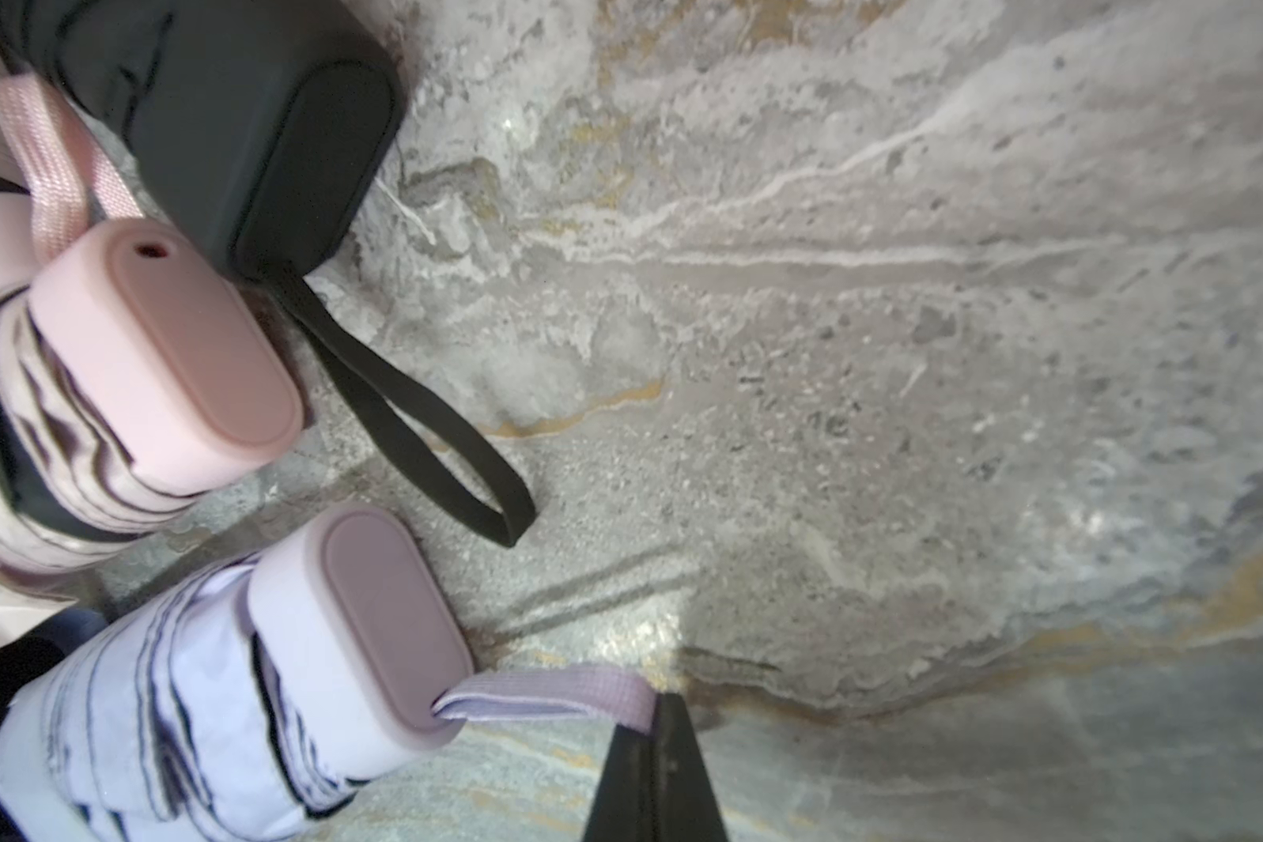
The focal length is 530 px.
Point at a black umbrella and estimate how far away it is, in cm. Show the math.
Location: (240, 98)
Edges: (212, 264), (401, 85)
Size in the image = sqrt((401 - 212)^2 + (264 - 85)^2) = 260 px
Physical size ≈ 4.8 cm
Depth = focal length * physical size / size in the image = 530 * 4.8 / 260 = 9.8 cm
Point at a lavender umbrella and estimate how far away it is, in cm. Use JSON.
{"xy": [198, 722], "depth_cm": 11.7}
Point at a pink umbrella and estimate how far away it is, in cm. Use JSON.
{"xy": [117, 386], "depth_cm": 11.1}
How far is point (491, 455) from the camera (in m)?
0.108
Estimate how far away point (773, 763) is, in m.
0.104
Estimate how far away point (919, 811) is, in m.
0.095
